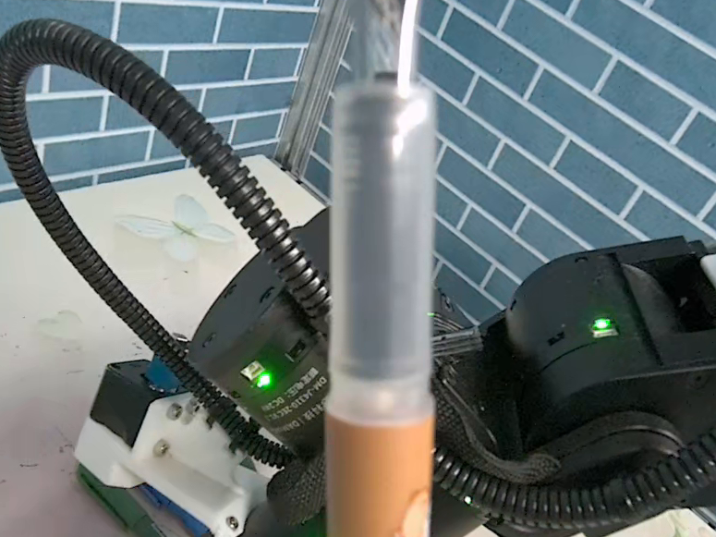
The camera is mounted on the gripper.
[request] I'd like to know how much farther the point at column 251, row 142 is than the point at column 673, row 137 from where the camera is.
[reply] 19.2cm
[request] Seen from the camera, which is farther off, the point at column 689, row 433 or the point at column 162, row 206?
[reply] The point at column 162, row 206
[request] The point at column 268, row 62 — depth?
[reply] 75.4cm
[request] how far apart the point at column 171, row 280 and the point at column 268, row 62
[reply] 29.9cm
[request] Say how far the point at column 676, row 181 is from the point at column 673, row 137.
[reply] 4.1cm
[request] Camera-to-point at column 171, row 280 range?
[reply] 57.8cm
